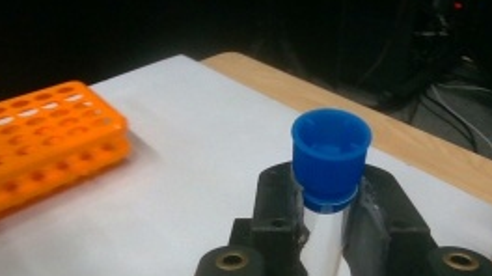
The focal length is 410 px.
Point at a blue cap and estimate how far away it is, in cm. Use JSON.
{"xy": [330, 135], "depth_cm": 8.1}
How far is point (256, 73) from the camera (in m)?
0.619
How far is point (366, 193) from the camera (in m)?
0.087
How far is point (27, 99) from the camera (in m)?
0.409
